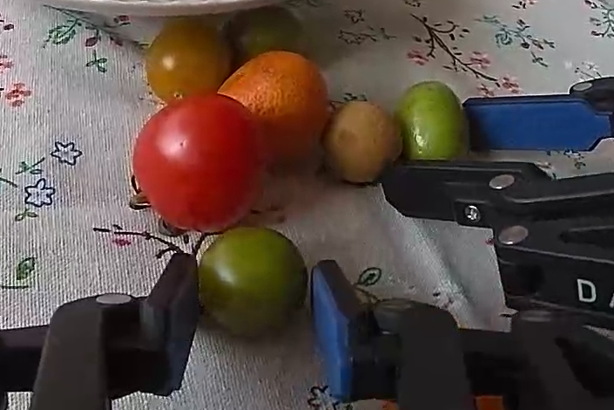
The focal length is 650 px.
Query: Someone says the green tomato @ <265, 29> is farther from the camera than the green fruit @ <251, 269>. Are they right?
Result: yes
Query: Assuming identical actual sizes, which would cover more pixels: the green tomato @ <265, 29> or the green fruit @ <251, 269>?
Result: the green fruit
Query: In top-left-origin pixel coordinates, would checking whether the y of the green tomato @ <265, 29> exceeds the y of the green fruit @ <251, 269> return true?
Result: no
